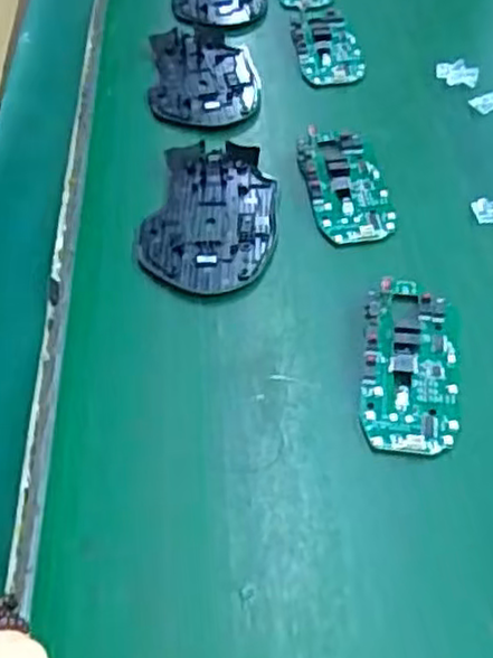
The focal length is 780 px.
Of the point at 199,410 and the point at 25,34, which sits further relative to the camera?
the point at 25,34

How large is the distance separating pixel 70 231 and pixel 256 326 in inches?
5.07

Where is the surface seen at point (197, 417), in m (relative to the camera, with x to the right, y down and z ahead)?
(-0.022, 0.041, 0.367)

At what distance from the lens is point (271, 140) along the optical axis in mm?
479

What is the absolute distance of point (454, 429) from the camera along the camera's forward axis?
350 mm

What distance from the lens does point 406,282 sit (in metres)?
0.401

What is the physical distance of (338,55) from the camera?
529 millimetres

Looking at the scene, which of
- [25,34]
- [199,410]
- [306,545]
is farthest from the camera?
[25,34]

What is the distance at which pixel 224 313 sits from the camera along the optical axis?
402 millimetres

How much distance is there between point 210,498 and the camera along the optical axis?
0.340 m

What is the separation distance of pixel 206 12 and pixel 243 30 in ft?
0.109

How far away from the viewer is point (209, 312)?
0.404 meters

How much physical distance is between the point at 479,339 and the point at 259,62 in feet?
0.887

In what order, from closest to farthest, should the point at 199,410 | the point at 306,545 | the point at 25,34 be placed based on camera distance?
the point at 306,545 → the point at 199,410 → the point at 25,34

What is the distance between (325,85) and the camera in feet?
1.695

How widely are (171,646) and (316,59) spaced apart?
0.385 m

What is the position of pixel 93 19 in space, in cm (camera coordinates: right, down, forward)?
(-11.3, -22.8, 56.8)

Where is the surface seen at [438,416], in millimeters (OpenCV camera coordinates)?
(87, 40, 356)

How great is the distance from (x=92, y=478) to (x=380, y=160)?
251 mm

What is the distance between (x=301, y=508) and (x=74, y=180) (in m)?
0.245

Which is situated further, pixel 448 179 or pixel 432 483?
pixel 448 179

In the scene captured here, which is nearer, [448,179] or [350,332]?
[350,332]

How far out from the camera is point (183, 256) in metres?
0.422
